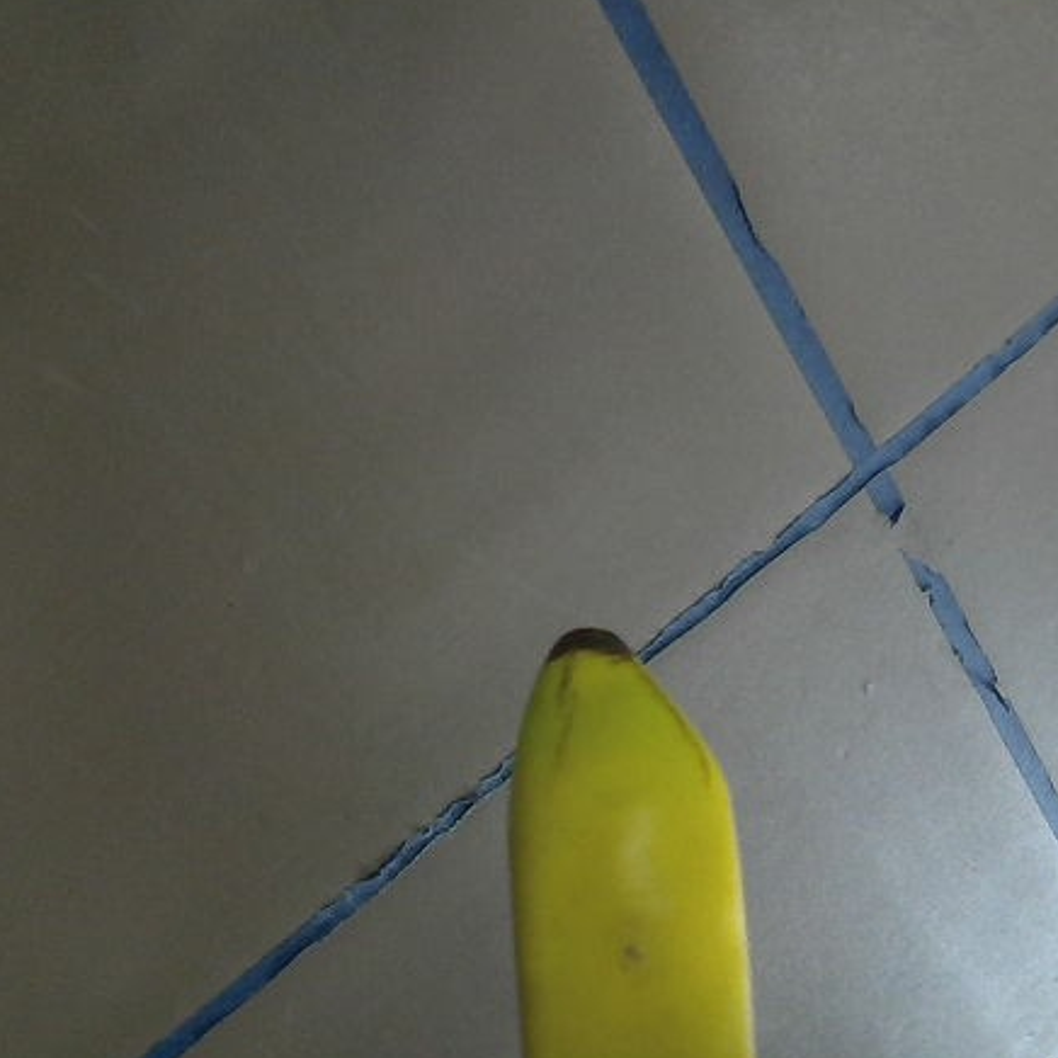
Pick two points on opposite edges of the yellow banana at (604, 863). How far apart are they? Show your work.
Physical span ≈ 3.4 cm
Edge pixels: (513, 870), (735, 855)
Span in the image = √((735 - 513)² + (870 - 855)²) = 223 px
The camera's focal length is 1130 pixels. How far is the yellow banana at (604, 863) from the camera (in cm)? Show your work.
Distance = focal length · physical span / span in the image = 1130 · 3.4 / 223 = 17.2 cm
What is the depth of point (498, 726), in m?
0.36
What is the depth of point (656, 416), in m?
0.34
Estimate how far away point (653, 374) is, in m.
0.33
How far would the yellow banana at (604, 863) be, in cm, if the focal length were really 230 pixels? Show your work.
Distance = focal length · physical span / span in the image = 230 · 3.4 / 223 = 3.5 cm
